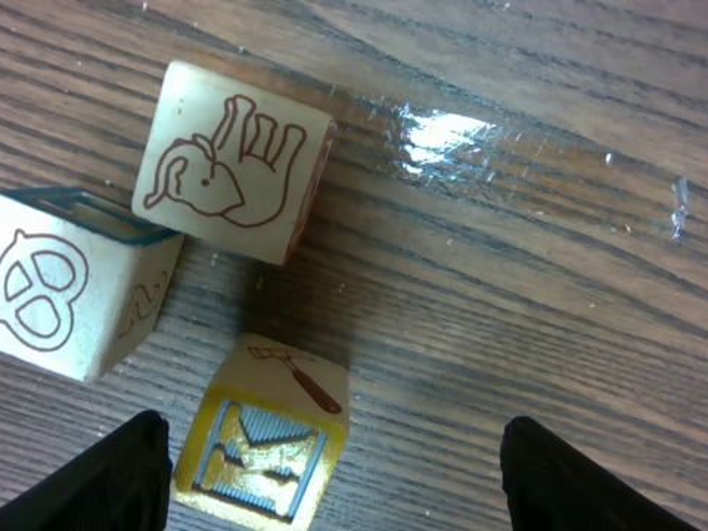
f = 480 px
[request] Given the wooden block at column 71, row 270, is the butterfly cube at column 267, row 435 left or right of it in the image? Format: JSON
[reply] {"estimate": "right"}
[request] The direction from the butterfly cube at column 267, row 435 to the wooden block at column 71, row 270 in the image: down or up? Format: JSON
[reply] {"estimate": "up"}
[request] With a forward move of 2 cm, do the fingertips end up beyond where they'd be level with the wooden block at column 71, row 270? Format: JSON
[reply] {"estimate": true}
